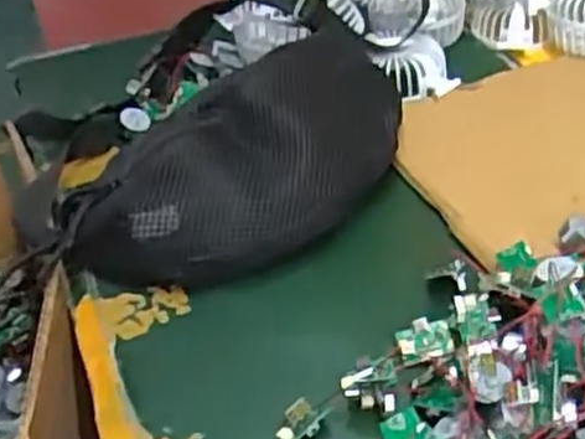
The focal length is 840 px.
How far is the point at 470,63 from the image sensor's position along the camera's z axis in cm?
77.5

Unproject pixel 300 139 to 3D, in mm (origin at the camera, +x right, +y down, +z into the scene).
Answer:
(6, -57, 597)

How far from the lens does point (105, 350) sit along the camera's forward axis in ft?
1.67

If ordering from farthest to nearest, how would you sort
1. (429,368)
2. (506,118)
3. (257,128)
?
(506,118) > (257,128) > (429,368)

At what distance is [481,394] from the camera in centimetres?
43.0

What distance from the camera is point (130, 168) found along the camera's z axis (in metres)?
0.55

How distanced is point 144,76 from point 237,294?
0.27 meters

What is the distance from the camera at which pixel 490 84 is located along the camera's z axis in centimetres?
70.4

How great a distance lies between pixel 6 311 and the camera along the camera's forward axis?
702 mm

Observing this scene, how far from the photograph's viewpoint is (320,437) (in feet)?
1.43

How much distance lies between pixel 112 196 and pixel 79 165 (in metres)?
0.12

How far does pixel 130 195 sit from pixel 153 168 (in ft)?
0.08

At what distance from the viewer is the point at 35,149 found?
706 mm

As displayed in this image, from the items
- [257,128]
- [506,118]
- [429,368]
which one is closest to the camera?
[429,368]

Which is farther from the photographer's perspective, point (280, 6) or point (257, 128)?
point (280, 6)

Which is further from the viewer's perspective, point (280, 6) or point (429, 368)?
point (280, 6)

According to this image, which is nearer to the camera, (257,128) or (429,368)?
(429,368)

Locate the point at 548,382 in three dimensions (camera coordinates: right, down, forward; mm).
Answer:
(126, 80, 405)

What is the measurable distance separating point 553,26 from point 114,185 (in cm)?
42.2

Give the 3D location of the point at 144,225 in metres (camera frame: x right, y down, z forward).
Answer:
(-0.093, 0.003, 0.544)

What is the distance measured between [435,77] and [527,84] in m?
0.08

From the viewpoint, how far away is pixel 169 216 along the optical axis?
1.778 ft

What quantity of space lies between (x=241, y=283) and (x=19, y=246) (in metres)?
0.29
